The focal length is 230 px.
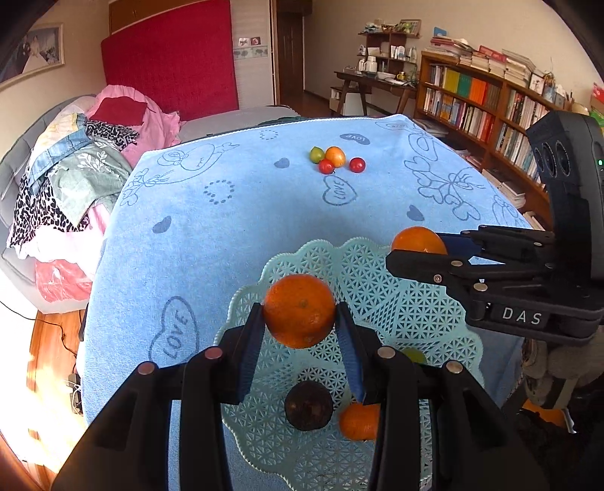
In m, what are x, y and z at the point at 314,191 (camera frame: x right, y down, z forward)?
(0.022, -0.090, 0.354)

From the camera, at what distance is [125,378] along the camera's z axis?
0.156 metres

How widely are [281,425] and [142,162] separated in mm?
586

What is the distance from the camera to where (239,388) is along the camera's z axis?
0.065 metres

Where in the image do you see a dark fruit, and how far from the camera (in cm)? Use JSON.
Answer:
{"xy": [308, 405], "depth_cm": 14.0}

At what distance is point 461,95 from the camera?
1123 mm

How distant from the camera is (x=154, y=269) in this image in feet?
0.806

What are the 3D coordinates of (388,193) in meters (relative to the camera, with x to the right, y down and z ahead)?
(0.147, -0.093, 0.360)

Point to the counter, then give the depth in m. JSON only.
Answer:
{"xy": [226, 226], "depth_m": 0.298}

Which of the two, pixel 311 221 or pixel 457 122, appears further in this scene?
pixel 457 122

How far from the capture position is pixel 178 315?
0.211 m

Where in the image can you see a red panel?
(170, 64)

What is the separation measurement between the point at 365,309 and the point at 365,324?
15 mm

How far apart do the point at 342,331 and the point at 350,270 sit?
0.400 feet

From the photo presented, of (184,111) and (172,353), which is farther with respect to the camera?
(184,111)

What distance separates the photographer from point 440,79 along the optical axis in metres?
1.236

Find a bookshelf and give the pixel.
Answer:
(490, 105)

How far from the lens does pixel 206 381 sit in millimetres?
61

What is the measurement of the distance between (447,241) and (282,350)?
16.1 cm

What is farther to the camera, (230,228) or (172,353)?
(230,228)

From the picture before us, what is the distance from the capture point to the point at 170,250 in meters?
0.267

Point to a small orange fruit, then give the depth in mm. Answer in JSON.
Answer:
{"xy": [359, 420], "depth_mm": 129}

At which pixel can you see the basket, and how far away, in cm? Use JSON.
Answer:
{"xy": [433, 302], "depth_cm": 19.4}
